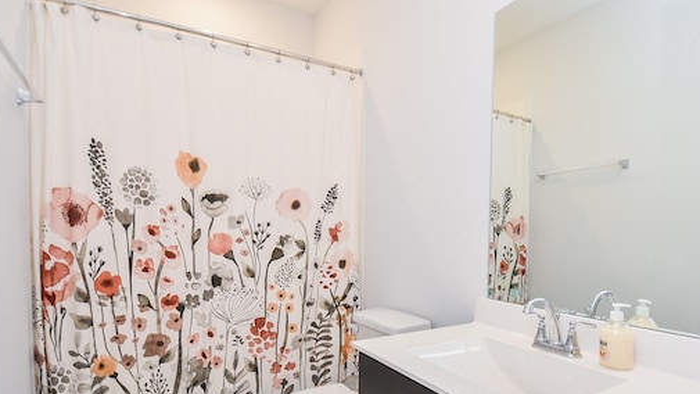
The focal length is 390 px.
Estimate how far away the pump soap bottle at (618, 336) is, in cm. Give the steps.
Opposite edges: (617, 302), (617, 371)
True span ~ 17.2 cm
Span in pixels = 371 - 302 = 69 px
Depth = focal length * true span / span in pixels = 390 * 17.2 / 69 = 97.2 cm
